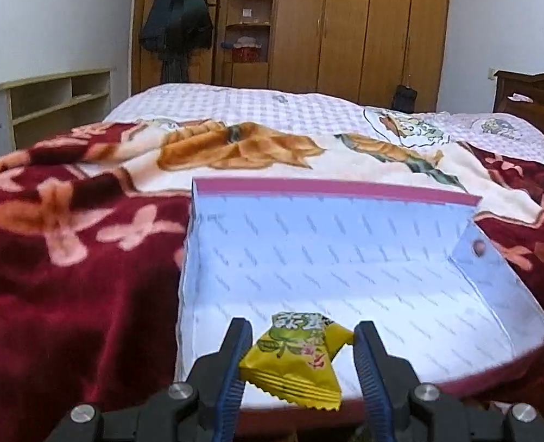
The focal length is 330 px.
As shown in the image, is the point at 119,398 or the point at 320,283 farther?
the point at 320,283

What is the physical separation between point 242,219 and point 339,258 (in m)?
0.104

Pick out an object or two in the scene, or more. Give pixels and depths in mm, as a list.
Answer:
- box [341, 263]: 321 mm
- yellow packet [295, 361]: 92 mm

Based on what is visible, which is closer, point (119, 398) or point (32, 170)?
point (119, 398)

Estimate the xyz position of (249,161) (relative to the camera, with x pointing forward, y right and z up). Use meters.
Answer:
(0.583, -0.041, 0.105)

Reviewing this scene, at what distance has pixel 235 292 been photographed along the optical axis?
27.8 centimetres

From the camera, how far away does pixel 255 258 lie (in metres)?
0.309

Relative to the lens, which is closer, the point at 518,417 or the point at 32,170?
the point at 518,417

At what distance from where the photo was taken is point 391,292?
0.289 meters

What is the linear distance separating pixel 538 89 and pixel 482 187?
1622 millimetres

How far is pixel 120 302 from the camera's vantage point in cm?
23.5

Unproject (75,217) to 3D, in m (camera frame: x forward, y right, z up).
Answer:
(0.356, -0.241, 0.008)

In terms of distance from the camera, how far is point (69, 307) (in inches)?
8.93

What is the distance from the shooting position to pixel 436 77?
2.699 meters

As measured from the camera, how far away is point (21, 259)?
256mm

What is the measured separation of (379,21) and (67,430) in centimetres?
319.0

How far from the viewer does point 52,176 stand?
360mm

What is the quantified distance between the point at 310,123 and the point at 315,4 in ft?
7.244
